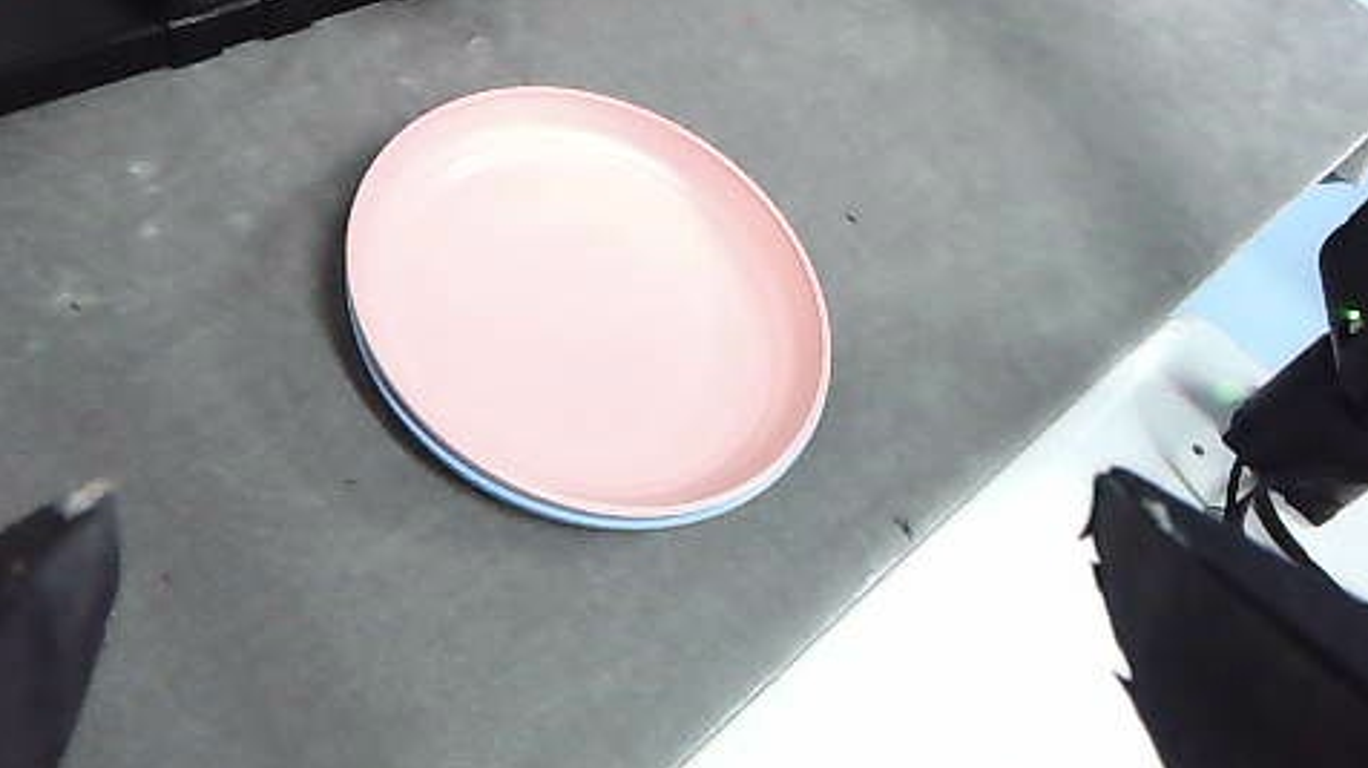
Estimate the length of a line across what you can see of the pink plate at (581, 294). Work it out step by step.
Actual size ≈ 20.0 cm
Opposite edges: (348, 223), (825, 382)
Apparent size = √((825 − 348)² + (382 − 223)²) = 503 px
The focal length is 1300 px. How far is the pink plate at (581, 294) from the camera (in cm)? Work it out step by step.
Depth = focal length × actual size / apparent size = 1300 × 20.0 / 503 = 51.7 cm
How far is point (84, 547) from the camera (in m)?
0.117
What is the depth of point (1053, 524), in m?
0.554
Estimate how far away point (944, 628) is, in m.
0.506
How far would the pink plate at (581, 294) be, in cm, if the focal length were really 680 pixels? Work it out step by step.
Depth = focal length × actual size / apparent size = 680 × 20.0 / 503 = 27.0 cm
